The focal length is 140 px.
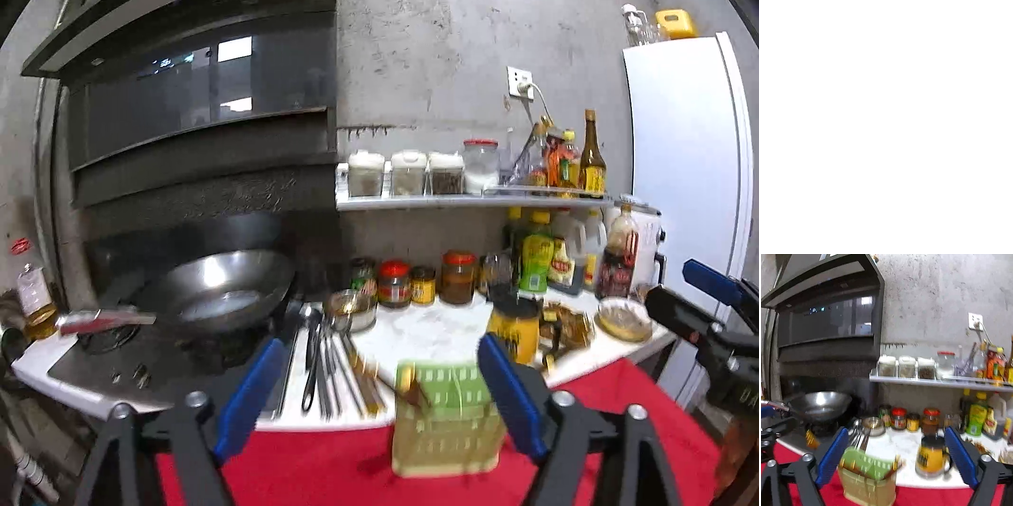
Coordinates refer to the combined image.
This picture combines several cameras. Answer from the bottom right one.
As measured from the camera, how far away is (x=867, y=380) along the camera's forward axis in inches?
30.97

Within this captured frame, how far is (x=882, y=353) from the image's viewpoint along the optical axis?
2.467ft

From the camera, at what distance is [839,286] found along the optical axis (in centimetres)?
63.6

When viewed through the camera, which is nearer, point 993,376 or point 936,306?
point 993,376

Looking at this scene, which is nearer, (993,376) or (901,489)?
(901,489)

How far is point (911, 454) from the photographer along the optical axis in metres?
0.51

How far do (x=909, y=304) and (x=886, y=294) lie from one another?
0.483 feet

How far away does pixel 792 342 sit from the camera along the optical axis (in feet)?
2.75

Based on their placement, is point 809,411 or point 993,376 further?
point 809,411

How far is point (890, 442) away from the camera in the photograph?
0.60 metres

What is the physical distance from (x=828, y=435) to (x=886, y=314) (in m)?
0.69

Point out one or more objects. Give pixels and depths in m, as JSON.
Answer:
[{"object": "yellow jar", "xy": [931, 457], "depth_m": 0.351}]

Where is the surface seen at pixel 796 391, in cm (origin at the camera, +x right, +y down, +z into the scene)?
(-70.9, 7.6, 94.5)

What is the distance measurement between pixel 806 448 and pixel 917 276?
3.378 ft

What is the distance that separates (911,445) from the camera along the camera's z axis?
0.57 metres

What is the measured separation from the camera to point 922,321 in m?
0.68

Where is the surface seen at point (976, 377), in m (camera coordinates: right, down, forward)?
(0.411, -0.019, 0.560)

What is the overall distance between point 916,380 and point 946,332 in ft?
1.01
